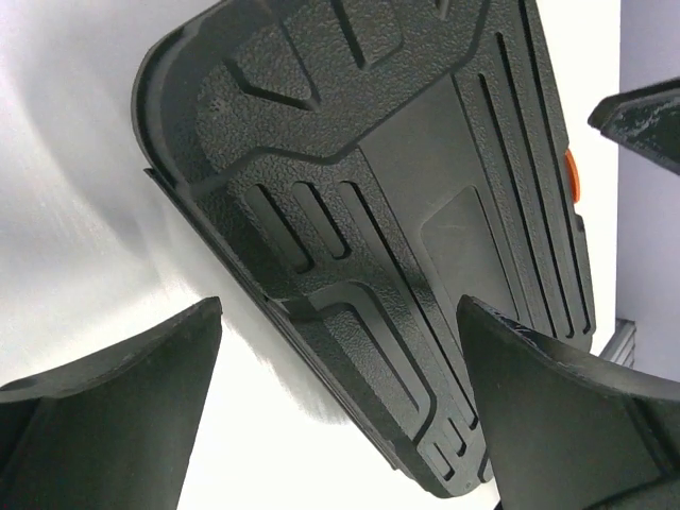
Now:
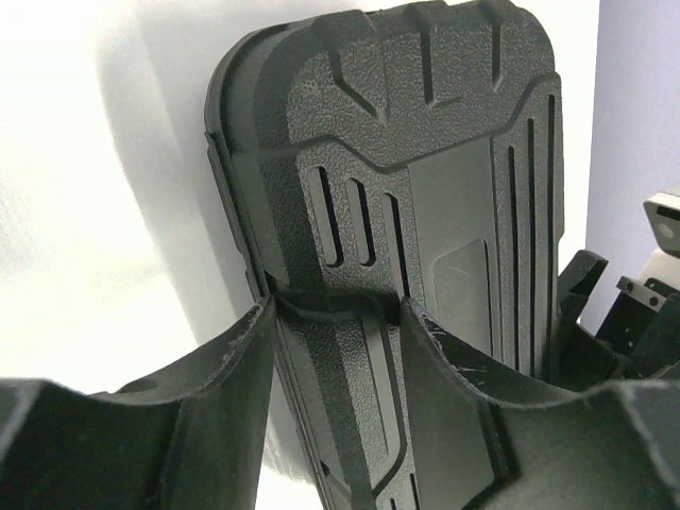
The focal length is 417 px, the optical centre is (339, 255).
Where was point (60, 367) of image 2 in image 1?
[59, 354]
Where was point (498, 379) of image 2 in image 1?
on the gripper
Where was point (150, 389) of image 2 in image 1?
on the gripper
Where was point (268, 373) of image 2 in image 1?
on the gripper
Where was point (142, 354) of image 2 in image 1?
hidden
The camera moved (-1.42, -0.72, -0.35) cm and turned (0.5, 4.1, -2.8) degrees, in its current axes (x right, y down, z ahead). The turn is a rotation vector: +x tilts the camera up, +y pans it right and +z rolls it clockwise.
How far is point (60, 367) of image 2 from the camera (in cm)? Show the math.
In image 1: (59, 354)
Lens distortion: small
Without the rotation = (59, 354) rotated by (-0.5, -4.1, 2.8) degrees = (8, 348)
Disparity in x = 8 - 60 = -52 px
Pixels from centre = 8 - 339 = -331 px
Depth = (focal length * move right - pixels from centre * move ahead) / disparity = (417 * (-1.42) - (-331) * (-0.35)) / (-52) = (-592.14 - 115.85) / (-52) = -707.99 / (-52) = 13.6 cm
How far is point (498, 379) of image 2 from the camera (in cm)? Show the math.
In image 1: it moves with the camera, so can't triangulate
Estimated depth ~ 7.7 cm
